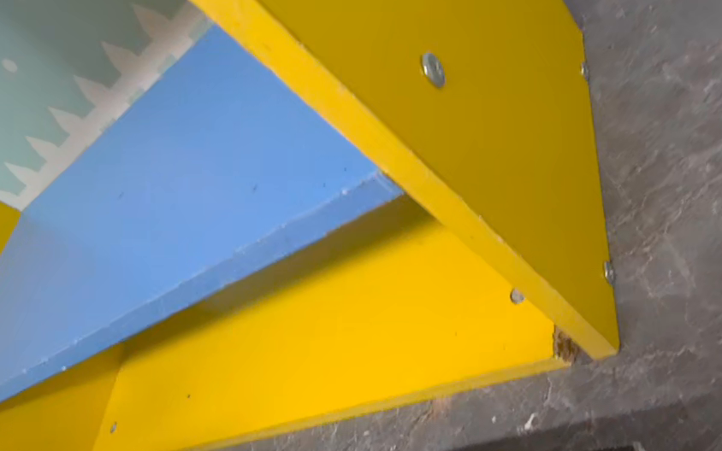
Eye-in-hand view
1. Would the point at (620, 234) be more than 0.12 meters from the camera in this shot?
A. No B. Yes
B
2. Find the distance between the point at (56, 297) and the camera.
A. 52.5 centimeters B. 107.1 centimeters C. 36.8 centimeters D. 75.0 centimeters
C
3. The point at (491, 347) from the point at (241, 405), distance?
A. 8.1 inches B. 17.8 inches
A
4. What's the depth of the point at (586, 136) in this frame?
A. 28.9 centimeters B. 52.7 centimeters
A
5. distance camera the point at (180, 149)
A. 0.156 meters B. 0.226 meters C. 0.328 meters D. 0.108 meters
C
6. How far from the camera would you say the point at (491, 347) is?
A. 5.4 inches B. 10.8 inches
B
